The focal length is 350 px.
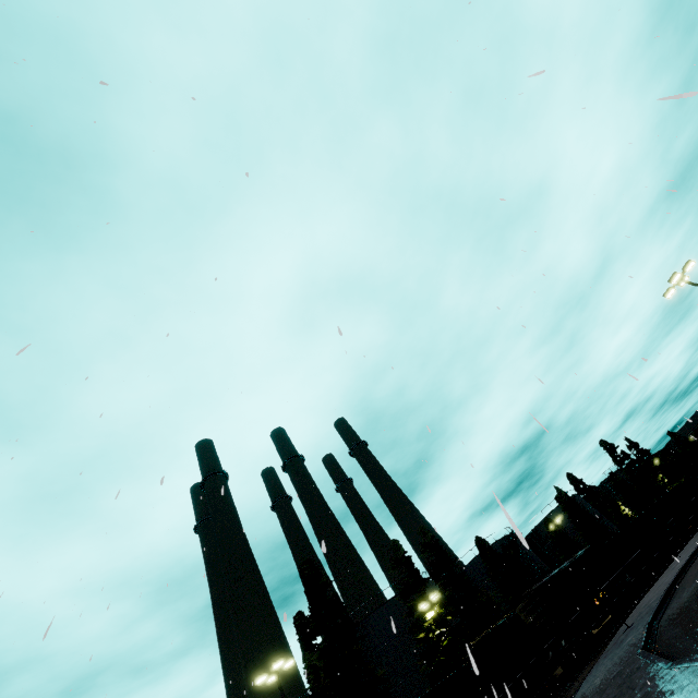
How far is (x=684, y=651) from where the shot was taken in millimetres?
12438

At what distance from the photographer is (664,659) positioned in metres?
12.0

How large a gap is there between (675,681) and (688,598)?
13192 millimetres

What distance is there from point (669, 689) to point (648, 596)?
25.2 metres

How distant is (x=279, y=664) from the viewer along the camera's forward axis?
21.3 m

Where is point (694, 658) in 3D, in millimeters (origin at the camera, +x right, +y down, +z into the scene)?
(9906, 8873, 10016)

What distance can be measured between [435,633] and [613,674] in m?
19.0

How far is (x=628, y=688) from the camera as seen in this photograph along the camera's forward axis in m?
12.7

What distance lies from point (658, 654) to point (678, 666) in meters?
5.61

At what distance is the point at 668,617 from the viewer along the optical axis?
18.7m

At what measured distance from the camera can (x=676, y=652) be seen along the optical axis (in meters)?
13.0

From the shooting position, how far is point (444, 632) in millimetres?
33094

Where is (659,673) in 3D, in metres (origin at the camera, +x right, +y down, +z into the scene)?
(10.14, 10.60, 11.41)

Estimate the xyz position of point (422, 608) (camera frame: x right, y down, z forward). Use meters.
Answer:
(7.01, 24.68, 33.25)

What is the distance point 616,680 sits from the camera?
1498cm

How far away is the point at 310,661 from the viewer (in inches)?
1303
